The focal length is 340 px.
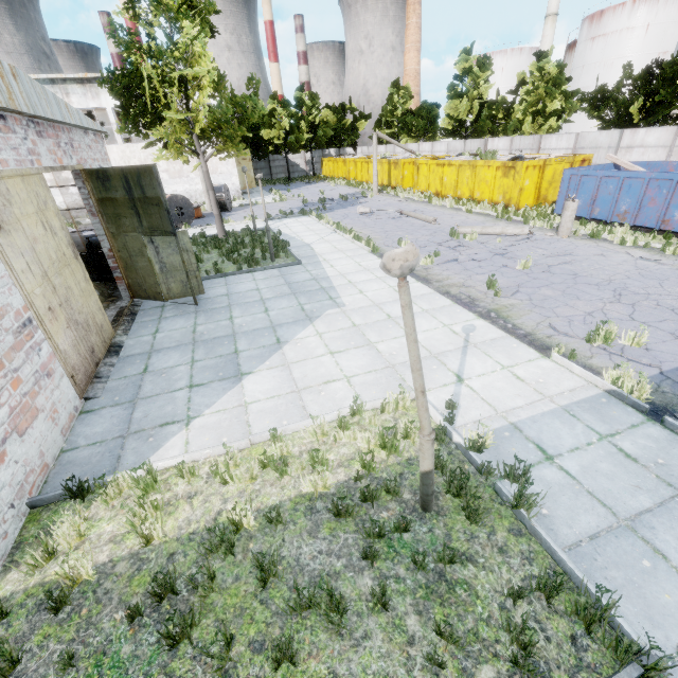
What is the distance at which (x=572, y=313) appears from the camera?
8508 mm

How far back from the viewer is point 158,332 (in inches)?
362

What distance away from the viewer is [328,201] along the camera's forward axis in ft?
93.2

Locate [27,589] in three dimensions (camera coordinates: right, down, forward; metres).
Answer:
(-3.47, 2.79, 3.77)

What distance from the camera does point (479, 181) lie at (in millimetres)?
21891

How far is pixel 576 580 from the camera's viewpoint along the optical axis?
341 centimetres

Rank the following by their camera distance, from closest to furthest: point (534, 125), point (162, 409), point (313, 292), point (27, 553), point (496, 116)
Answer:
point (27, 553), point (162, 409), point (313, 292), point (534, 125), point (496, 116)

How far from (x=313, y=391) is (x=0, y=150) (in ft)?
22.4

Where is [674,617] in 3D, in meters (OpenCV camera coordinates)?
(3.14, 2.60, 3.17)

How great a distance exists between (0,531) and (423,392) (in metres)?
5.30

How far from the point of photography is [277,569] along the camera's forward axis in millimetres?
3539

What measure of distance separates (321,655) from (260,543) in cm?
129

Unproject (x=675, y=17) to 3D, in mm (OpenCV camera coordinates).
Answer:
(41238, -39419, 41562)

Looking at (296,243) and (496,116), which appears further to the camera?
(496,116)

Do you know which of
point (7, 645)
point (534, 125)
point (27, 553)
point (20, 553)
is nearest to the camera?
point (7, 645)

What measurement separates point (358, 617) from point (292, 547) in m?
1.01

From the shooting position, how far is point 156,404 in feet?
21.2

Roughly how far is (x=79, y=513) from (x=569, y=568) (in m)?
5.76

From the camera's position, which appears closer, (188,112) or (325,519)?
(325,519)

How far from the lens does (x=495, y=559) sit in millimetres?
3705

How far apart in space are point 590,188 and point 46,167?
20.2 metres

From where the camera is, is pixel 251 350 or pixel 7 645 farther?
pixel 251 350

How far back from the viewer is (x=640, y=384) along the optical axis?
5.50 metres
